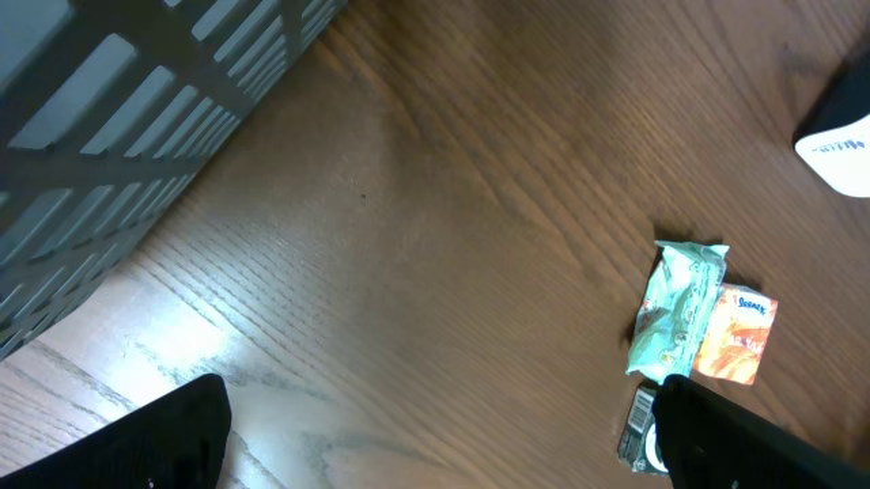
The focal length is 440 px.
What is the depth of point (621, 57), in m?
0.33
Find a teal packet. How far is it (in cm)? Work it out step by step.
Pixel: (684, 285)
Edges: (658, 381), (693, 243)
Apparent size = √((693 − 658)² + (381 − 243)²) = 142 px
True size ≈ 10.9 cm
Depth = focal length × true size ÷ apparent size = 440 × 10.9 ÷ 142 = 33.8 cm
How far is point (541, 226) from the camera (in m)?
0.33
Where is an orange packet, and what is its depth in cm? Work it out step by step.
Pixel: (744, 311)
Edges: (721, 378), (751, 289)
Apparent size = √((751 − 721)² + (378 − 289)²) = 94 px
True size ≈ 7.5 cm
Depth = focal length × true size ÷ apparent size = 440 × 7.5 ÷ 94 = 35.1 cm
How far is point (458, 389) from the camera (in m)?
0.33
